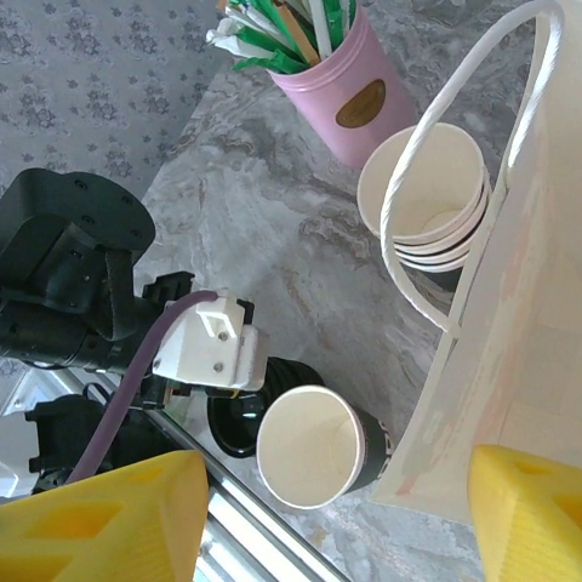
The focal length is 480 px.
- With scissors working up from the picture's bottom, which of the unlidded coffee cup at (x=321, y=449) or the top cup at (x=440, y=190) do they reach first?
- the unlidded coffee cup
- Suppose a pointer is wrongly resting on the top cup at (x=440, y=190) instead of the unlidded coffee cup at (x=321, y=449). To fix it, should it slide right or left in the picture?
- left
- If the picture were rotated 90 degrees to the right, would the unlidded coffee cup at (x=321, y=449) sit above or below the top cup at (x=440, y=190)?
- above
